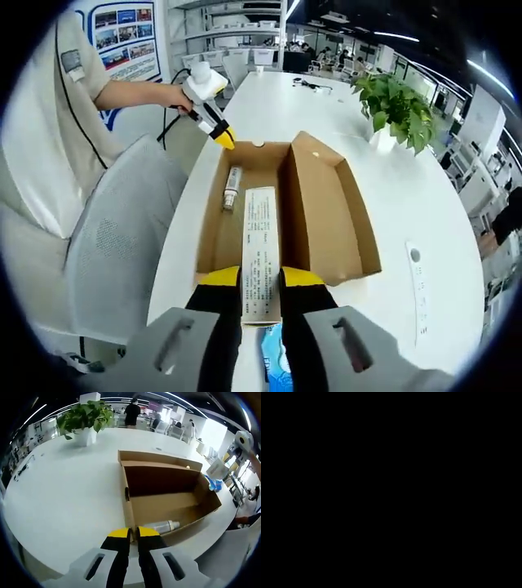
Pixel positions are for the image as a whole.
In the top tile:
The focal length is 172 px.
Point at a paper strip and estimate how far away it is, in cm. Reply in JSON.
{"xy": [261, 245], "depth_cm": 12.6}
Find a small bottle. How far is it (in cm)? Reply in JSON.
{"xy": [232, 188], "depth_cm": 36.7}
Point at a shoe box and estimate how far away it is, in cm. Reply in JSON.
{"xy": [285, 212], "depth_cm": 36.2}
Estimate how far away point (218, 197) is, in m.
0.327
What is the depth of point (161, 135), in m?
1.929
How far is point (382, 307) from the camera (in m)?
0.221
